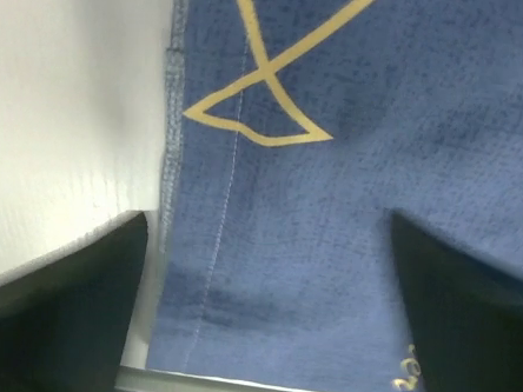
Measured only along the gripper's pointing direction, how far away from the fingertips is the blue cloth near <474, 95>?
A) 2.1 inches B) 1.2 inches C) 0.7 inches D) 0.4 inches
B
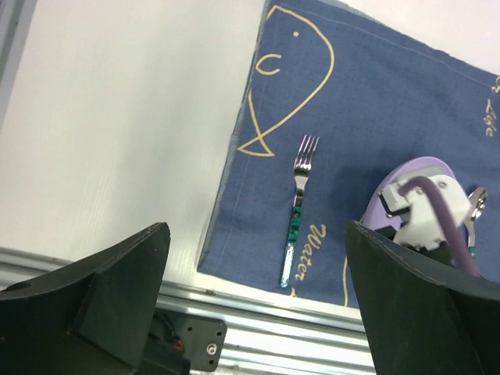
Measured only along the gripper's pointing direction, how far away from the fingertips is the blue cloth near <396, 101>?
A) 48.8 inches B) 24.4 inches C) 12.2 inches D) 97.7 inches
C
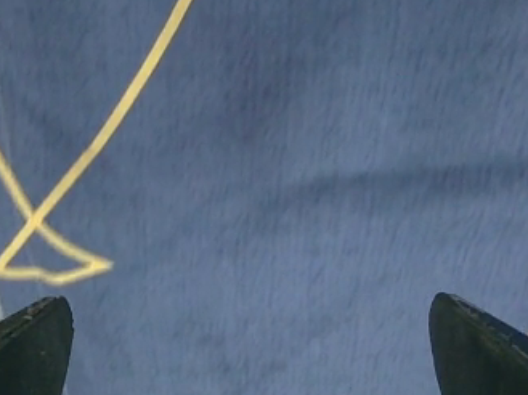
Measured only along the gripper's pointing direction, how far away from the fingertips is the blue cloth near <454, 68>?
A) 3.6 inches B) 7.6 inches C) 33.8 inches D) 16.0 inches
A
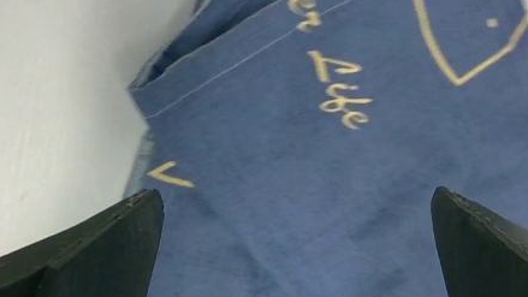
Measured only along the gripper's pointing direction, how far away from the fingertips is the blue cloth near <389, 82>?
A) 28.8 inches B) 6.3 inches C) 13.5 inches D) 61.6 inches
B
